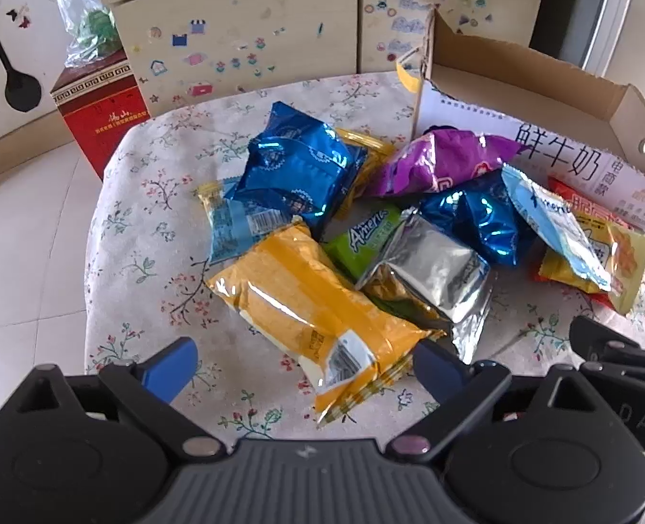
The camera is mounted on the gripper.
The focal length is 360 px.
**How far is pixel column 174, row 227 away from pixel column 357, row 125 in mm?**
196 millimetres.

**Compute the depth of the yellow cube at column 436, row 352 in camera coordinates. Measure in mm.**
Not in this picture.

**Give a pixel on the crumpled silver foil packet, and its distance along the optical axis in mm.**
column 430, row 271, 196 millimetres

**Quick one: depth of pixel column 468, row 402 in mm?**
75 millimetres.

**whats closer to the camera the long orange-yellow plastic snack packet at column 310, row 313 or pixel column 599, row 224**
The long orange-yellow plastic snack packet at column 310, row 313.

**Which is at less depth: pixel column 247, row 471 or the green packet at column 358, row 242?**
Pixel column 247, row 471.

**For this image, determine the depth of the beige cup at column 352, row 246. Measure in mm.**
No beige cup visible.

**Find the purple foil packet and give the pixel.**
column 434, row 160

